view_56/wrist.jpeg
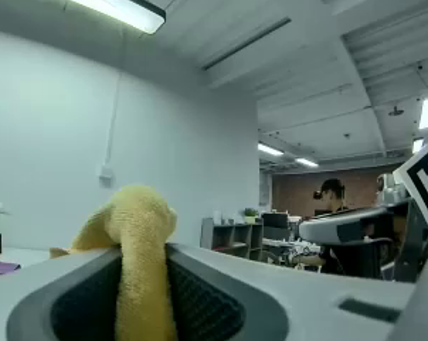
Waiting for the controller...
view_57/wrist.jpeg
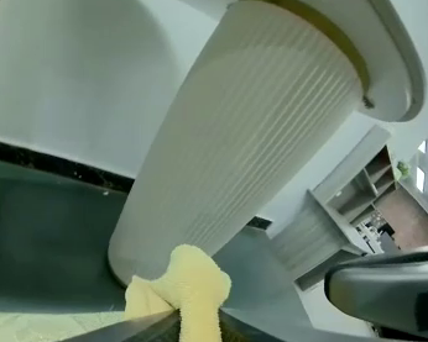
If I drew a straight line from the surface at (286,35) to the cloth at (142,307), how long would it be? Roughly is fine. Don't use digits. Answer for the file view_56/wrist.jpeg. Two hundred centimetres
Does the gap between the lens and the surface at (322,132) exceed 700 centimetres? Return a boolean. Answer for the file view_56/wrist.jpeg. False
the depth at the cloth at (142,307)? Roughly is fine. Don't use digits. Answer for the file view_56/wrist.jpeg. Eight centimetres
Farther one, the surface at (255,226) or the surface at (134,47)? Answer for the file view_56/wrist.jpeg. The surface at (255,226)
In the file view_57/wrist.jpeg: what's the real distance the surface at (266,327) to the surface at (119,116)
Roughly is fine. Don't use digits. Seventy-two centimetres
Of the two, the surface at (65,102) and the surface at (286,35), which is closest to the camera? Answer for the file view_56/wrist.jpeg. The surface at (65,102)
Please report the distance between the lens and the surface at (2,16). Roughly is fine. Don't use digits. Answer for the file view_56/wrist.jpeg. Seventy-three centimetres
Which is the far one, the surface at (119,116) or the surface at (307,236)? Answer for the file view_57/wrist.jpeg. The surface at (307,236)
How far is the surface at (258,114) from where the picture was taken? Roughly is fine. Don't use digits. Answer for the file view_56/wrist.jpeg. Three hundred forty-eight centimetres
